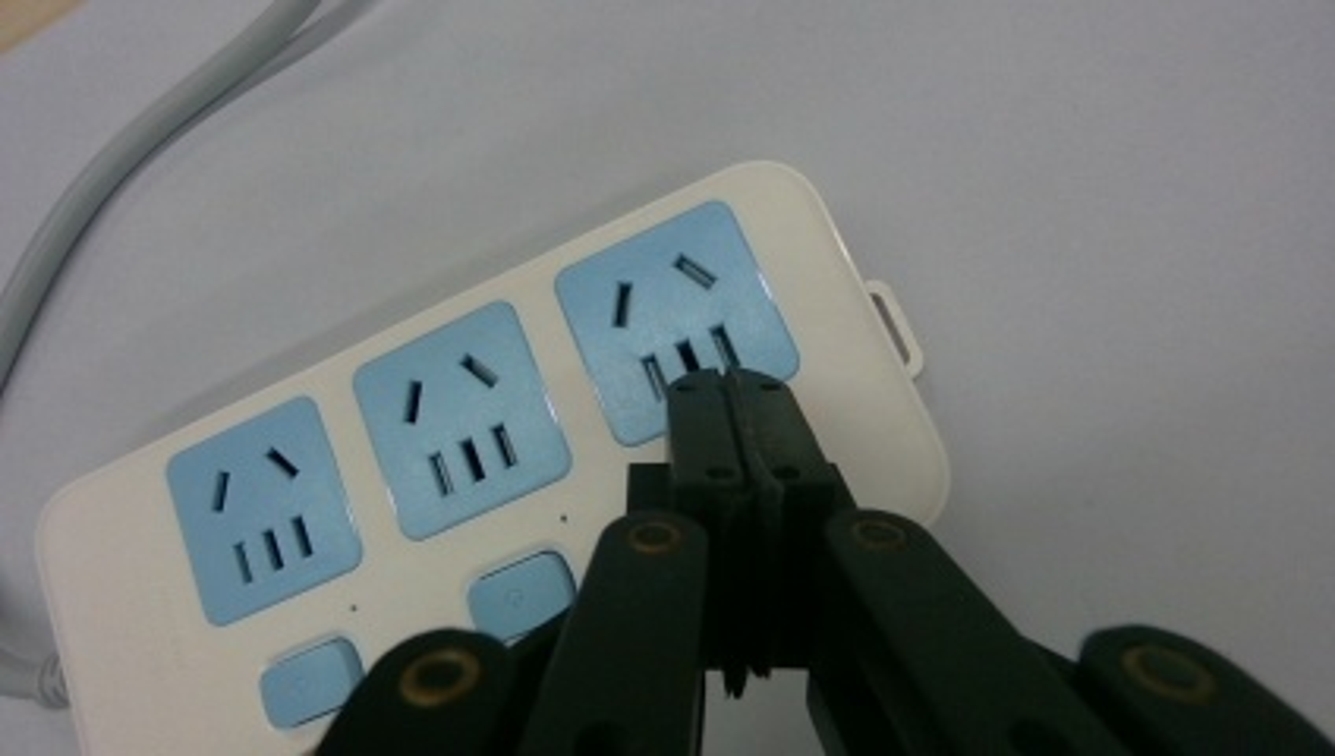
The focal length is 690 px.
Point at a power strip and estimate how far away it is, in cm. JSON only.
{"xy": [382, 505], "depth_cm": 12.2}
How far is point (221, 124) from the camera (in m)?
0.17
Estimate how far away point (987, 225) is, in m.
0.14
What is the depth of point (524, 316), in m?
0.12
